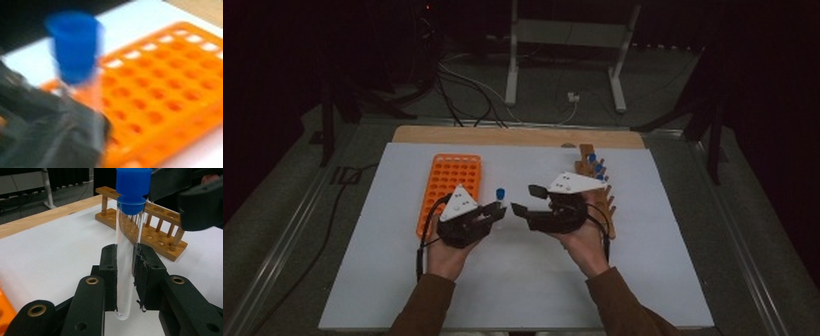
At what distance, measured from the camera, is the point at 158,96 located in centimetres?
33.0

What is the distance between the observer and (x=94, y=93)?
0.127 meters

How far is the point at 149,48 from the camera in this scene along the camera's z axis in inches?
16.48

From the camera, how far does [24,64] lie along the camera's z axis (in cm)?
47.9

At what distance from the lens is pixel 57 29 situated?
11.7 centimetres

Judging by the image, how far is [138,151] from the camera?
0.279 metres

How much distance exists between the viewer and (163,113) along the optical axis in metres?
0.303

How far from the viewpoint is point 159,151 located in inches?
12.00

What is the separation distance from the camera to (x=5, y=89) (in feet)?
0.530
